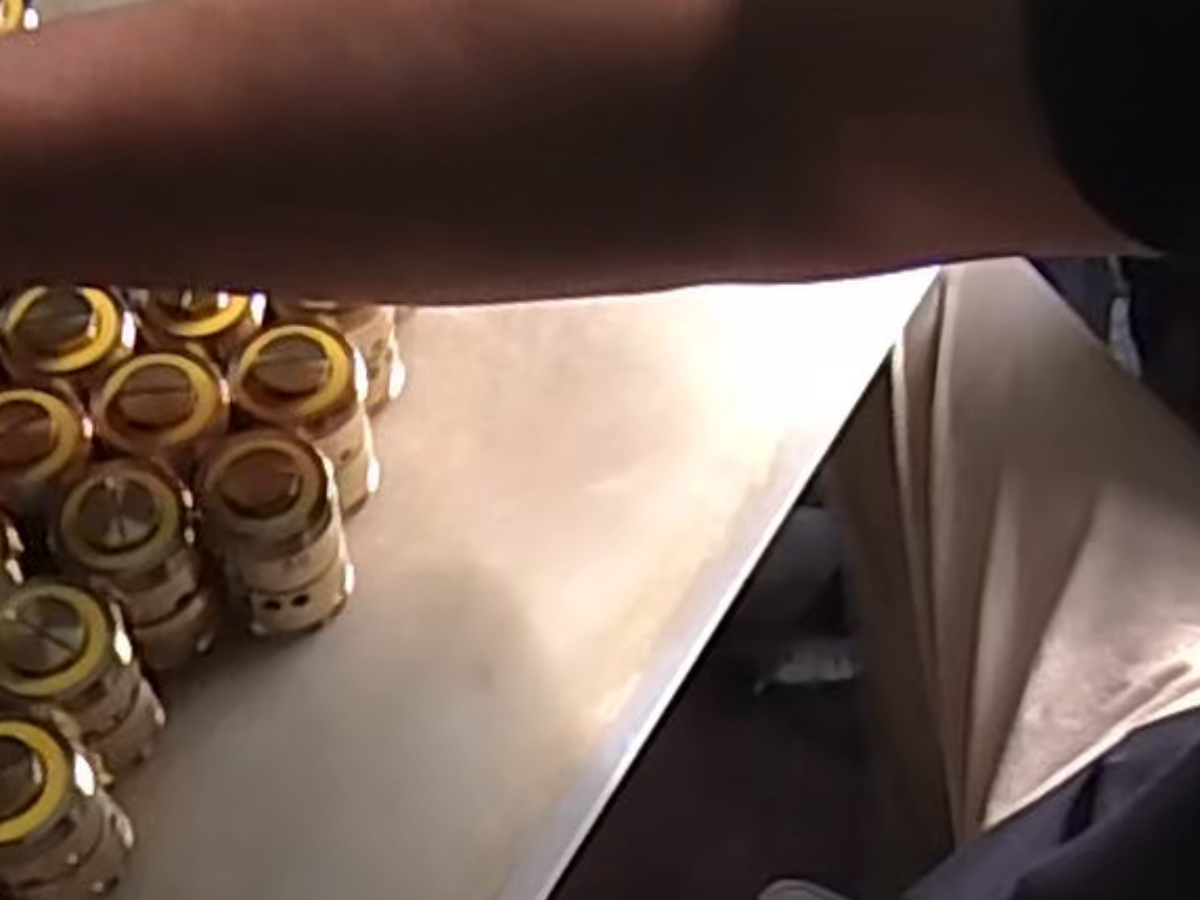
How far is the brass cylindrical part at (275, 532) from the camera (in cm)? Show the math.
Edges: (275, 429), (275, 637)
Physical span ≈ 6.2 cm
Span in the image = 637 − 429 = 208 px
Focal length ≈ 1480 px
Depth = focal length × physical span ÷ span in the image = 1480 × 6.2 ÷ 208 = 44.1 cm
